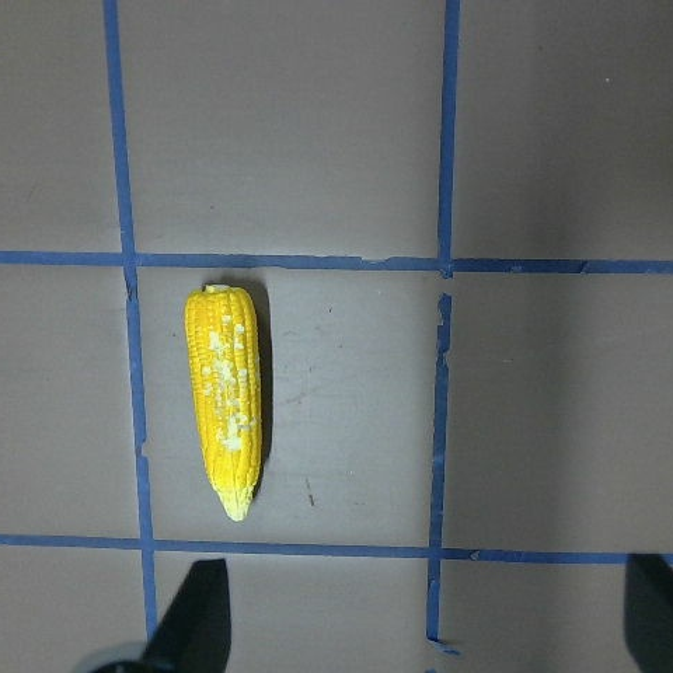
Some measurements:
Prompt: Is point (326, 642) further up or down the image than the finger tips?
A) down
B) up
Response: A

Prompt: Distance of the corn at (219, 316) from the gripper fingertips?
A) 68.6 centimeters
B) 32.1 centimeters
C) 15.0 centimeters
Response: B

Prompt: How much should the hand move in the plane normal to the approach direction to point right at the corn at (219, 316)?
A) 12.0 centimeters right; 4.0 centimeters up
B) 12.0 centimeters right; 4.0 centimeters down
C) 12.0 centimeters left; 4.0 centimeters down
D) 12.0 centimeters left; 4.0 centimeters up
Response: D

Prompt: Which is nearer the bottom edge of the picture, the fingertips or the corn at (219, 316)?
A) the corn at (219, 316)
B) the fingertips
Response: B

